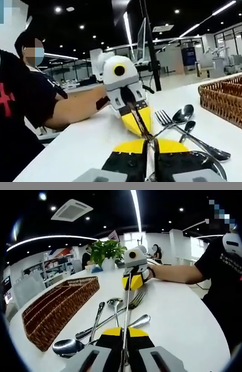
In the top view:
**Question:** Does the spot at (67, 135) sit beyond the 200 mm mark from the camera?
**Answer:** yes

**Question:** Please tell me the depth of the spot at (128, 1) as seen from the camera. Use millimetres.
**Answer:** 695

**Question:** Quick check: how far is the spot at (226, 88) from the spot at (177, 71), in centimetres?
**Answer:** 498.8

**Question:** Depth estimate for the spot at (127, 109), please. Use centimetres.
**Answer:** 24.3

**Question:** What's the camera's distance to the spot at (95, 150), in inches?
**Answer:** 8.9

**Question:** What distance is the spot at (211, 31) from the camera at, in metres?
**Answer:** 4.077

